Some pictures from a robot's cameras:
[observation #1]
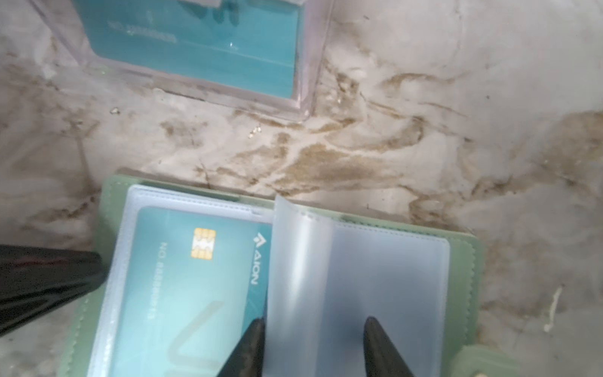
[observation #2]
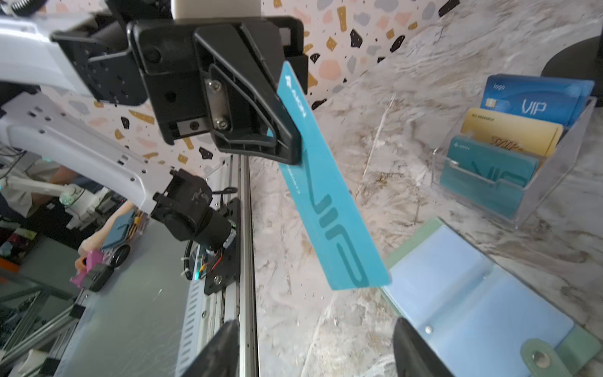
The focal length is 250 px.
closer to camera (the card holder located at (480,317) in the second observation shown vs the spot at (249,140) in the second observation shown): The spot at (249,140) in the second observation shown
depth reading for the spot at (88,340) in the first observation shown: 10 cm
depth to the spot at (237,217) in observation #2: 52 cm
